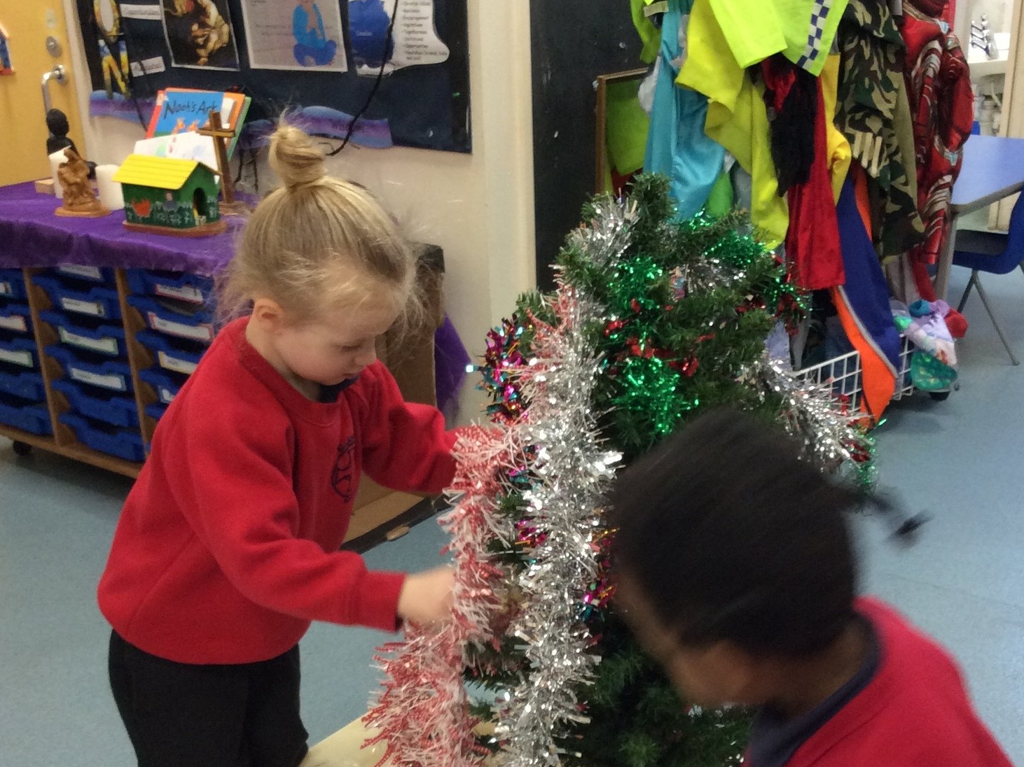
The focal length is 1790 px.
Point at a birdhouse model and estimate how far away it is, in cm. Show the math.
Location: (169, 195)
Opposite edges: (114, 176), (218, 212)
Apparent span = √((218 - 114)² + (212 - 176)²) = 110 px
Actual span ≈ 20.8 cm
Depth = focal length × actual span / apparent span = 1790 × 20.8 / 110 = 338.5 cm
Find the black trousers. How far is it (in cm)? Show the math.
Location: (207, 729)
Opposite edges: (114, 700), (303, 756)
Apparent span = √((303 - 114)² + (756 - 700)²) = 197 px
Actual span ≈ 23.5 cm
Depth = focal length × actual span / apparent span = 1790 × 23.5 / 197 = 213.5 cm
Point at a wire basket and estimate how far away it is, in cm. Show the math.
Location: (853, 376)
Opposite edges: (799, 376), (909, 372)
Apparent span = √((909 - 799)² + (376 - 372)²) = 110 px
Actual span ≈ 22.5 cm
Depth = focal length × actual span / apparent span = 1790 × 22.5 / 110 = 366.1 cm
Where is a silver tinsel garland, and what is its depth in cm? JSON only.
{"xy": [548, 623], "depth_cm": 178.6}
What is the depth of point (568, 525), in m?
1.770
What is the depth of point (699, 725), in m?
1.922
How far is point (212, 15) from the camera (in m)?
3.499
